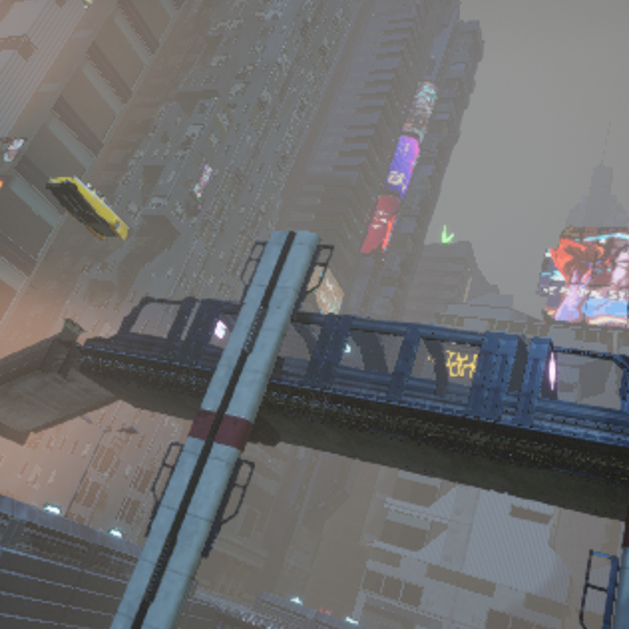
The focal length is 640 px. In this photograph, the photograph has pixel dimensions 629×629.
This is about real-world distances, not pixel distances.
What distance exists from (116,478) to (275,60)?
47480 millimetres

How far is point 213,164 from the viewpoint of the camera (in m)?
65.9

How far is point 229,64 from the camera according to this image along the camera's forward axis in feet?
235

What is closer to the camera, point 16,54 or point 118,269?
point 16,54

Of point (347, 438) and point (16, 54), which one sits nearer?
point (347, 438)

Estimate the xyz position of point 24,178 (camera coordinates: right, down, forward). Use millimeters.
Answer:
(-21964, -10246, 47537)

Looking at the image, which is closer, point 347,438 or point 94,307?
point 347,438

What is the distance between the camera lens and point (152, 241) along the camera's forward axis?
63.3 meters

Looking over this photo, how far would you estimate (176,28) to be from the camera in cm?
6465

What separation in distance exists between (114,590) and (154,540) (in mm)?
18592

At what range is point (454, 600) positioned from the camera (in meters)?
77.8

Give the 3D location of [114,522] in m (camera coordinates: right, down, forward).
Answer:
(-18.10, 18.69, 55.85)

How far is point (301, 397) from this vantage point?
23.5 m

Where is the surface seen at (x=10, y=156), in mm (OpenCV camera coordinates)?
(-22790, -11780, 47088)

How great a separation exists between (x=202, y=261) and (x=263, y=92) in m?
20.9

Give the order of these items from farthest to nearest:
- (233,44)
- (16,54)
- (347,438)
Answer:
(233,44)
(16,54)
(347,438)

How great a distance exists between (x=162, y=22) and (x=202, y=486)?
5105 cm

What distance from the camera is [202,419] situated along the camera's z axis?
22717 millimetres

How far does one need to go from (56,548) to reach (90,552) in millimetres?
2626

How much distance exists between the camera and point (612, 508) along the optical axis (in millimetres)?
20995

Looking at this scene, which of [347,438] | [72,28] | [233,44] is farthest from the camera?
[233,44]

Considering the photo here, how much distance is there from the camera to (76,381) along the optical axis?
30.9 meters

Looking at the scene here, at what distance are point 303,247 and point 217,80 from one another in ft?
170
